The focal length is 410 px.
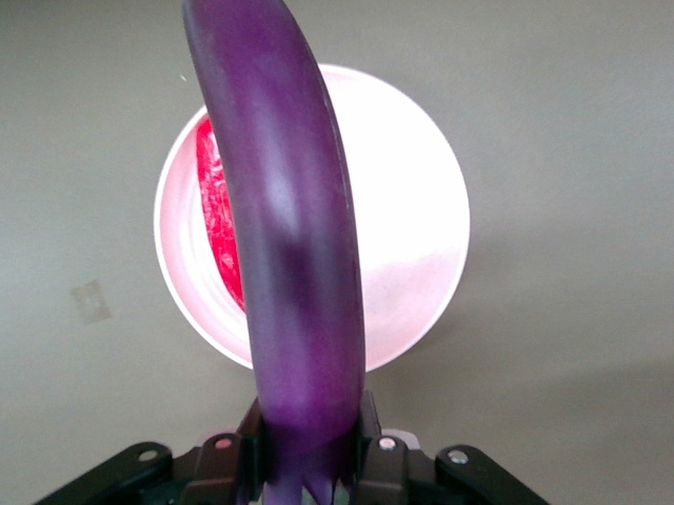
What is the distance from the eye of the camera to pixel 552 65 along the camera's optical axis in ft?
0.868

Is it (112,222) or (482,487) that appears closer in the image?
(482,487)

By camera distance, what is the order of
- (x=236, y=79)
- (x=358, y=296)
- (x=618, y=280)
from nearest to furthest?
1. (x=236, y=79)
2. (x=358, y=296)
3. (x=618, y=280)

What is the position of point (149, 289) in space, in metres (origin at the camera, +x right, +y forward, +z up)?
(-0.136, 0.288, -0.023)

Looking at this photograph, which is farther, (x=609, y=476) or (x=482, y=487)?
(x=609, y=476)

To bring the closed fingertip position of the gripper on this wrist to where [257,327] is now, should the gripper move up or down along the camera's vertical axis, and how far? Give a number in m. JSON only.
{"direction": "up", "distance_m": 0.044}

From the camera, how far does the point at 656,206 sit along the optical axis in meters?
0.268

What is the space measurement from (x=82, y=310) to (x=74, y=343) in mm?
25

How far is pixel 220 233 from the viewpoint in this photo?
0.254m

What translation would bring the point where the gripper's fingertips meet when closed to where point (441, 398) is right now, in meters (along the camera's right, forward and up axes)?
(0.081, 0.120, -0.037)

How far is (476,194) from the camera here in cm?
27.3

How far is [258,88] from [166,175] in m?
0.192

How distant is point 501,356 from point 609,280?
0.289ft

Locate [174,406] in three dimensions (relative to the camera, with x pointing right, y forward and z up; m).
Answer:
(-0.120, 0.294, -0.108)

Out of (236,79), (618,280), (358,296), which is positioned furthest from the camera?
(618,280)

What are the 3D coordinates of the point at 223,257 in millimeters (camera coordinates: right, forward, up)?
(-74, 258, 0)

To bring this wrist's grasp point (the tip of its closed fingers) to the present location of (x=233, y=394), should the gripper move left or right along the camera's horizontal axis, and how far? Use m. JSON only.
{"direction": "left", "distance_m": 0.066}

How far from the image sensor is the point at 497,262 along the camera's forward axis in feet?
0.904

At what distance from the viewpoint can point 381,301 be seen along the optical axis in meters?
0.272

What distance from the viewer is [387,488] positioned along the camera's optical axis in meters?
0.090

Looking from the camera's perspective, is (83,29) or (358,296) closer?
(358,296)

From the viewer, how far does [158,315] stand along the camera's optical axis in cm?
28.9

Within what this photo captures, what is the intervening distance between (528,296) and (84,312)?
0.312m

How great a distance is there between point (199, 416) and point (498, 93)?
0.305m

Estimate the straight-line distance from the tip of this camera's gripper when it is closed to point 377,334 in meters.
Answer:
0.109

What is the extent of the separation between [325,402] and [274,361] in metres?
0.018

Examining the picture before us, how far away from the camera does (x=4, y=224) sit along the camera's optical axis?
0.289 metres
